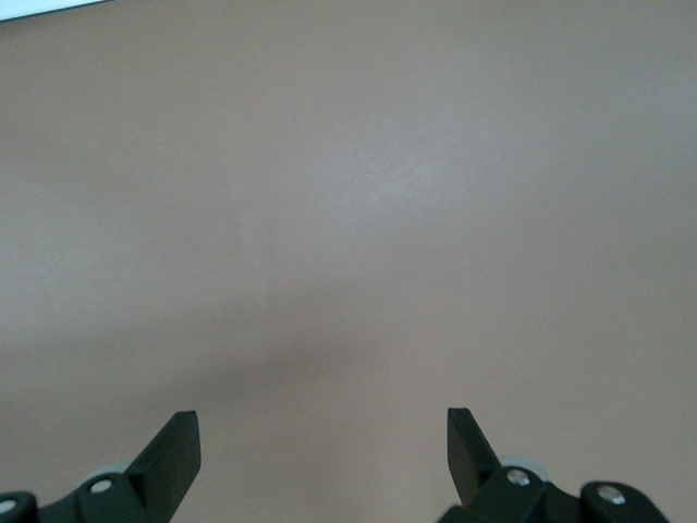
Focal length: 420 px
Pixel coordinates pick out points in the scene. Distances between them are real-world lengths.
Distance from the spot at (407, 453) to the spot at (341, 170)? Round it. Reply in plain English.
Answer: The spot at (341, 170) and the spot at (407, 453) sit about 17 in from each other.
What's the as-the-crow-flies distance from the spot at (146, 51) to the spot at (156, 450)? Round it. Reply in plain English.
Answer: Measured in 3D, the distance from the spot at (146, 51) to the spot at (156, 450) is 24 in.
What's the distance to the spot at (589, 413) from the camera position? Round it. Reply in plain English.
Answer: Relative to the camera, the spot at (589, 413) sits at a depth of 25 in.
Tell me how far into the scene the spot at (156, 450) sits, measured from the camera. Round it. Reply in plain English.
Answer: The spot at (156, 450) appears at a camera distance of 5 in.
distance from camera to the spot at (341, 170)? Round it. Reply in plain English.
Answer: The camera is separated from the spot at (341, 170) by 24 in.
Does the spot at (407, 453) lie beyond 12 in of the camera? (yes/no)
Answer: Yes.
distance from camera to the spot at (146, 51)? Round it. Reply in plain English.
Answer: The spot at (146, 51) has a depth from the camera of 23 in.
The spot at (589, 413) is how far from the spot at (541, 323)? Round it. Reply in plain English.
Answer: As the crow flies, the spot at (541, 323) to the spot at (589, 413) is 6 in.
